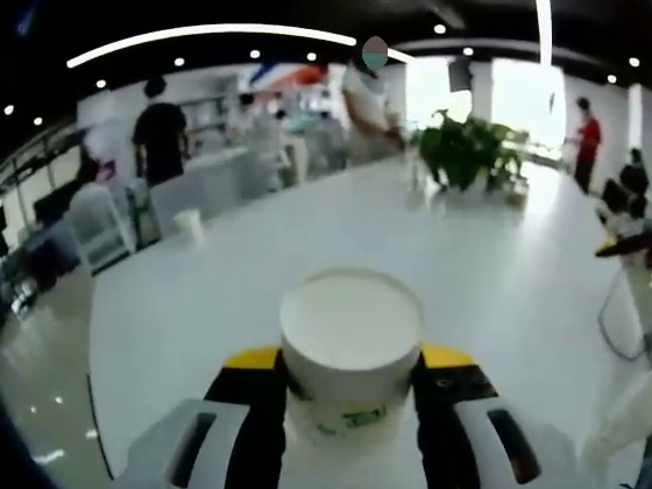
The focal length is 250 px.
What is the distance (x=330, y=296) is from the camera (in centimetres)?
9.6

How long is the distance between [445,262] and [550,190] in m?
0.95

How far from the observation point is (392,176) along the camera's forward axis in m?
1.01

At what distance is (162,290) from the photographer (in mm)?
450

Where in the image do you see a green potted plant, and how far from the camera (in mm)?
[467,149], 575 mm

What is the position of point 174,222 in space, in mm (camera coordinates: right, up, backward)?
(-503, 69, -706)

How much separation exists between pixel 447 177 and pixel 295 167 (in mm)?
623

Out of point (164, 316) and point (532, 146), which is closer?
point (164, 316)

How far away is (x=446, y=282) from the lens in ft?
1.31

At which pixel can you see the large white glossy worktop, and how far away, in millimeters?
(504, 269), 400 millimeters

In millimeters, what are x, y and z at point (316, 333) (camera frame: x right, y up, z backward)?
(-4, -31, -82)

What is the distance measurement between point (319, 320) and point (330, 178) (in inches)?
39.77

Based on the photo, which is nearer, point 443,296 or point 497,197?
point 443,296

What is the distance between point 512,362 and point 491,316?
0.303ft

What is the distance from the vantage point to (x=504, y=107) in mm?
3377

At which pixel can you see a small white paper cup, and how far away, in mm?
(189, 226), 596 mm

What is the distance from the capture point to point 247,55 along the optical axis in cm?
363.0

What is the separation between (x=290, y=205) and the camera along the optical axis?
2.623 feet

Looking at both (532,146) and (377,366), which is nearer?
(377,366)

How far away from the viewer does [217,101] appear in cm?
373.0
